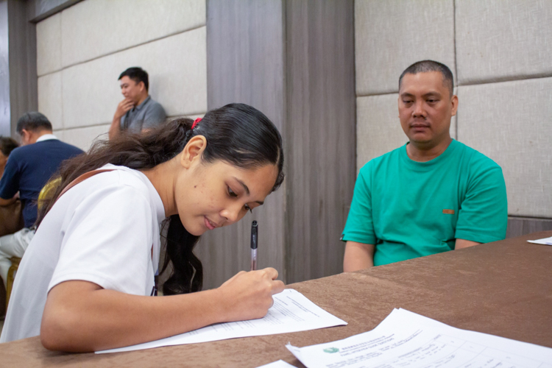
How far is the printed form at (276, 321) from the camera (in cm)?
66.9
